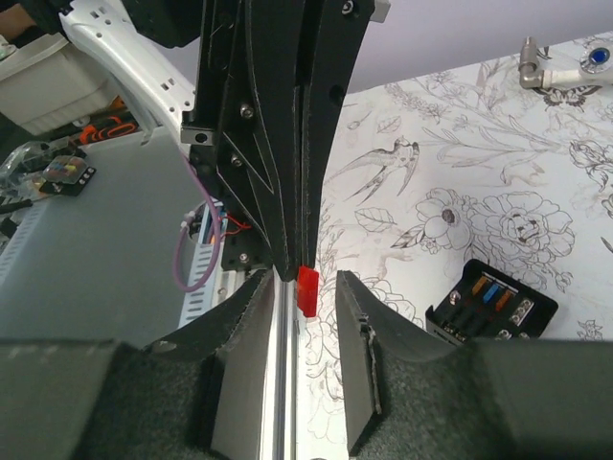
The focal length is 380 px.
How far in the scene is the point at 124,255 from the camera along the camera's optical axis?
569mm

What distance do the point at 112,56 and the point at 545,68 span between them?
625 mm

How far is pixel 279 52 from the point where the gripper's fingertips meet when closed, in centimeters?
9.0

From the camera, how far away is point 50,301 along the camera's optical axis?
1.801 feet

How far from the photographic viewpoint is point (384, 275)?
0.438 m

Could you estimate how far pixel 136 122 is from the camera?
79.4cm

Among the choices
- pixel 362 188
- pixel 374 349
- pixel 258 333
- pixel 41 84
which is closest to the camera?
pixel 374 349

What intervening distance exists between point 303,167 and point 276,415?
0.299 metres

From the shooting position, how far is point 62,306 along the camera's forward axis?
53.7 cm

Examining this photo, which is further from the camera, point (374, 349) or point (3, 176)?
point (3, 176)

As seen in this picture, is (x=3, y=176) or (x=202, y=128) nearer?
(x=202, y=128)

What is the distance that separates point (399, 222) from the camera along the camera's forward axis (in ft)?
1.574

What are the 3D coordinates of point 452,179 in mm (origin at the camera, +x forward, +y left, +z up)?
(502, -191, 70)

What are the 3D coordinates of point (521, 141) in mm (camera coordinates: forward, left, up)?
(513, -291, 125)

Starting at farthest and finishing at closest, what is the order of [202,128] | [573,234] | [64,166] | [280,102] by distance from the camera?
[64,166] > [573,234] > [202,128] > [280,102]

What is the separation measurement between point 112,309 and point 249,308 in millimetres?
488

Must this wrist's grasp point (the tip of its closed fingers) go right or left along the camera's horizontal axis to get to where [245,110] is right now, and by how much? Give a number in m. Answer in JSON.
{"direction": "left", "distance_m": 0.025}

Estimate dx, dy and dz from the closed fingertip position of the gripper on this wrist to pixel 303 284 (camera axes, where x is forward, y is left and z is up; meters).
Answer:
(0.007, -0.003, -0.003)

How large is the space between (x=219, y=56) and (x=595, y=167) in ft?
1.593

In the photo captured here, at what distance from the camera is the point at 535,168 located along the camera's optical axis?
0.478 meters

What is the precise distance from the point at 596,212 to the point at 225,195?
17.64 inches

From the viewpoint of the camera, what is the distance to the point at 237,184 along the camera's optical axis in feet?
0.645

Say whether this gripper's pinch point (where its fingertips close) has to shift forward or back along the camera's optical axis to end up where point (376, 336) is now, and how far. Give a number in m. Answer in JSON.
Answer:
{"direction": "back", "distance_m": 0.068}

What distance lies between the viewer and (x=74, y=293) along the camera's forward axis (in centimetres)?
54.6

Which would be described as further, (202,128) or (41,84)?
(41,84)

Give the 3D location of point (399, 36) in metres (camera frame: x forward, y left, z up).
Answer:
(0.655, -0.158, 0.342)

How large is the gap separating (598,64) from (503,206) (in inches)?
9.04
